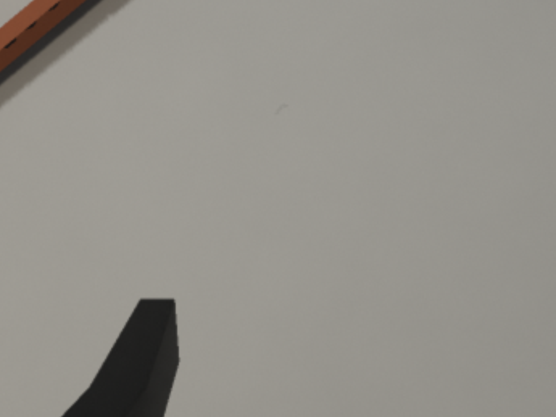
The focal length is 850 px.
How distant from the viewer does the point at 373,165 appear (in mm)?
223

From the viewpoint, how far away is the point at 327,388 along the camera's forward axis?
0.730 ft

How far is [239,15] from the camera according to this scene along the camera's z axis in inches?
9.15

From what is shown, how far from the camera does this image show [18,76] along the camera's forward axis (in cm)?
24.4

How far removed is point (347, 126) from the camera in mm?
225

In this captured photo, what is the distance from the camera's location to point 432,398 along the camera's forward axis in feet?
0.712

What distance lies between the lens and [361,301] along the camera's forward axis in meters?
0.222

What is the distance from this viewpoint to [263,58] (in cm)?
23.0

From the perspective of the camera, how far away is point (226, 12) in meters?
0.233
